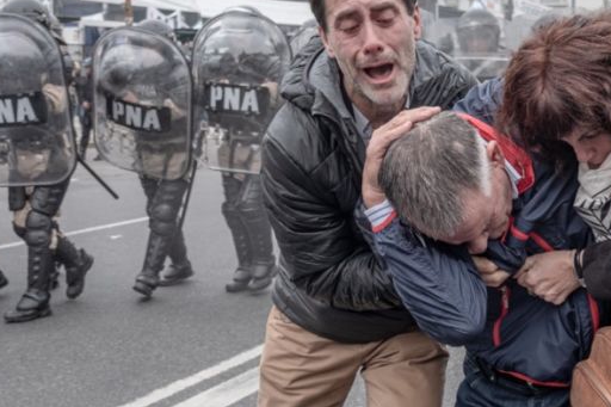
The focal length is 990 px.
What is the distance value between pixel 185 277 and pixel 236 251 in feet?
1.47

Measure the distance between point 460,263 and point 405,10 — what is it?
0.75 metres

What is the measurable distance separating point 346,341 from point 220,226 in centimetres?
762

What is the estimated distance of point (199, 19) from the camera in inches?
918

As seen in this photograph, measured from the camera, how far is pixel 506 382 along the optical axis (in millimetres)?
2173

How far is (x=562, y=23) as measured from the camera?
6.26ft

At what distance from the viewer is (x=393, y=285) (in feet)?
7.42

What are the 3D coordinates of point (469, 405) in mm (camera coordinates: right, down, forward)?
(381, 468, 2271)

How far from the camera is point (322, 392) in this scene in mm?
2588

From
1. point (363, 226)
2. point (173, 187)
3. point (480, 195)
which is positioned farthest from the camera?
point (173, 187)

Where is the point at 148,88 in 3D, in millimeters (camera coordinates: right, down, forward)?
(-1037, -765, 6689)

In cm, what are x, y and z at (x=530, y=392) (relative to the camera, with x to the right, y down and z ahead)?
(49, 41, 213)

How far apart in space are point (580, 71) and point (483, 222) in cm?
35

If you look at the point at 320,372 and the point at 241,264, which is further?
the point at 241,264

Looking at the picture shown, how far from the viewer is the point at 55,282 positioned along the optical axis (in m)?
6.94

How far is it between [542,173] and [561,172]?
39 millimetres

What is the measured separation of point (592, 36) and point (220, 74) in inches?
199

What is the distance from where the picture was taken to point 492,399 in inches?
86.5

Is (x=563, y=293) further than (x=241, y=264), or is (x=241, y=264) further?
(x=241, y=264)

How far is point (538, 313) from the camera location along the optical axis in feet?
6.75

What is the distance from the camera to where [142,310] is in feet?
21.4

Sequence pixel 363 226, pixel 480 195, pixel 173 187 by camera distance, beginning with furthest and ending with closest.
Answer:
pixel 173 187 → pixel 363 226 → pixel 480 195

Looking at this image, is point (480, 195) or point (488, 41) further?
point (488, 41)
